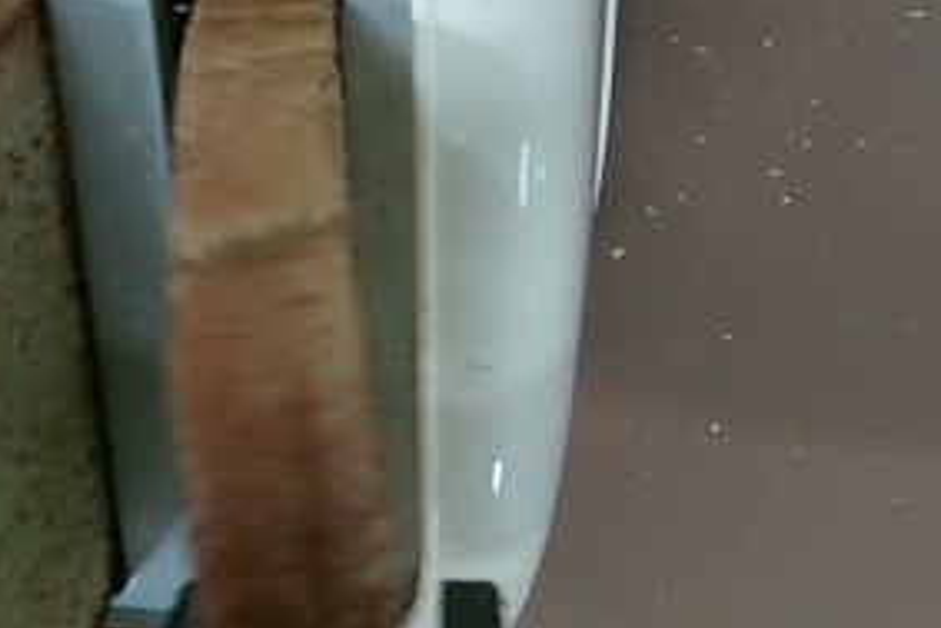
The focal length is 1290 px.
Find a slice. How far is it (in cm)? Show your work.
Location: (267, 343)
Edge pixels: (174, 397), (366, 377)
Size in pixels = √((366 − 174)² + (397 − 377)²) = 193 px
True size ≈ 1.8 cm
Depth = focal length × true size / size in pixels = 1290 × 1.8 / 193 = 12.0 cm
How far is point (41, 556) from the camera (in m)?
0.183
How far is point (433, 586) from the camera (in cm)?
20.3
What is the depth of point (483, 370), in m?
0.185
